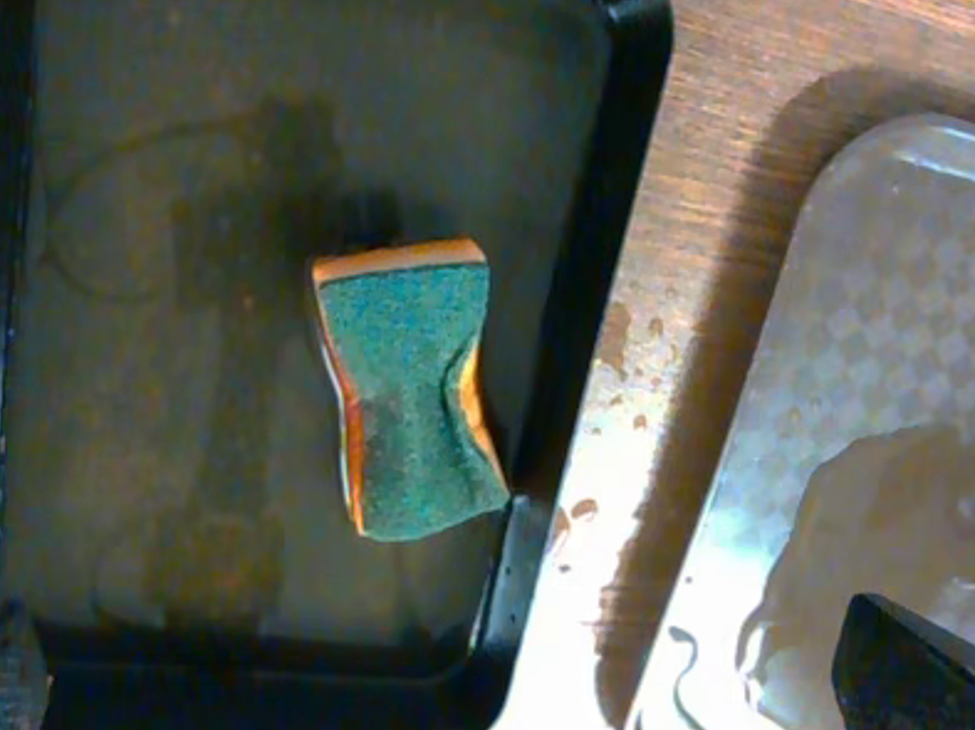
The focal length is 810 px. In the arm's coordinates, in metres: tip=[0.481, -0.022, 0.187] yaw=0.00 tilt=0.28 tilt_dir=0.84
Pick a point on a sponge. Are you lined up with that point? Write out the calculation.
Sponge: at (412, 389)
Going straight down, the gripper lands at: (342, 342)
Gap right in the image ≈ 0.022 m
Gap up in the image ≈ -0.017 m
Image right, in the arm's axes = (cos(yaw), sin(yaw)) = (cos(0.00), sin(0.00)) = (1.000, 0.000)
Image up, in the arm's axes = (-sin(yaw), cos(yaw)) = (0.000, 1.000)
Move = gap right * image right + gap up * image up = 0.022 * (1.000, 0.000) + (-0.017) * (0.000, 1.000) = (0.022, -0.017) m
New position = tip + move = (0.481, -0.022) + (0.022, -0.017) = (0.503, -0.039) m
Distance to move = sqrt(0.022^2 + (-0.017)^2) = 0.028 m
Lined up (within 0.02 m)? 0.028 >= 0.02, so no
